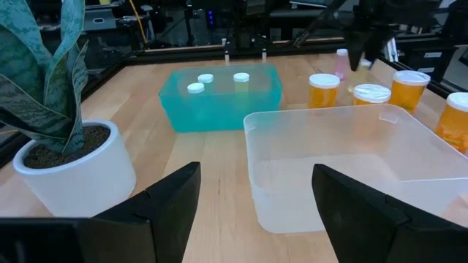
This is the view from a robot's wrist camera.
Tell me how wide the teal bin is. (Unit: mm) 181
